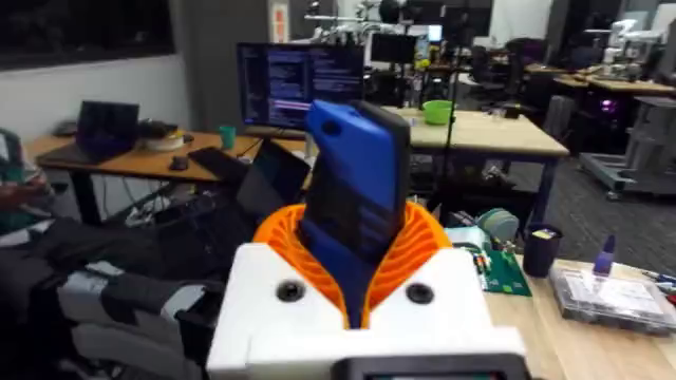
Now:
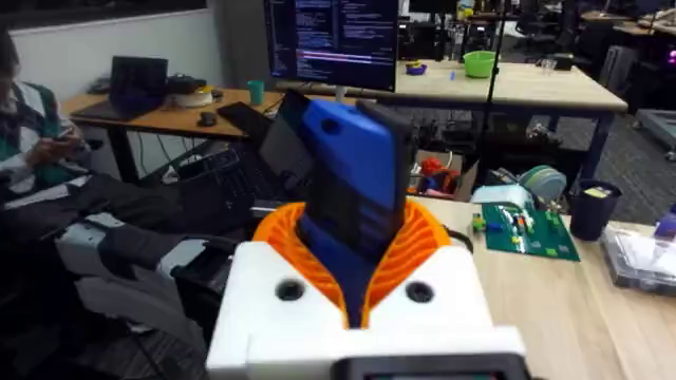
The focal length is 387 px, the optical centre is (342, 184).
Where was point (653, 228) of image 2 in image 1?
[592, 265]
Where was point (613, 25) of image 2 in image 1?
[553, 77]
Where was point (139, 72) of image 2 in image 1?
[110, 116]
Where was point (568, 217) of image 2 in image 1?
[521, 257]
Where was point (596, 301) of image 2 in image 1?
[547, 332]
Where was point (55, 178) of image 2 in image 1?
[16, 223]
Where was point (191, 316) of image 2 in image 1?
[190, 356]
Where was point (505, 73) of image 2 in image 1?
[461, 121]
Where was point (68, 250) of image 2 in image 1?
[69, 298]
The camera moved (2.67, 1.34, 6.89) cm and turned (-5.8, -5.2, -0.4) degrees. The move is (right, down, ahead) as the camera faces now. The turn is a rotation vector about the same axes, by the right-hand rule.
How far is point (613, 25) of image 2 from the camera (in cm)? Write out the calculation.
Same point in image 1: (553, 77)
Lens distortion: small
Corrected for the turn = (553, 77) rotated by (5.8, 5.2, 0.4) degrees = (611, 28)
Disparity in y = 28 - 25 = 3 px, too small to triangulate
Depth by eye: about 497.3 cm
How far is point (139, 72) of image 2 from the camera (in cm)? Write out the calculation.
Same point in image 1: (110, 116)
Lens distortion: small
Corrected for the turn = (110, 116) rotated by (5.8, 5.2, 0.4) degrees = (151, 78)
Disparity in x = 151 - 139 = 12 px
Pixels from centre = 151 - 342 = -191 px
Depth = (focal length * move right - pixels from centre * move ahead) / disparity = (387 * 2.67 - (-191) * 6.89) / 12 = (1033.29 - (-1315.99)) / 12 = 2349.28 / 12 = 195.8 cm
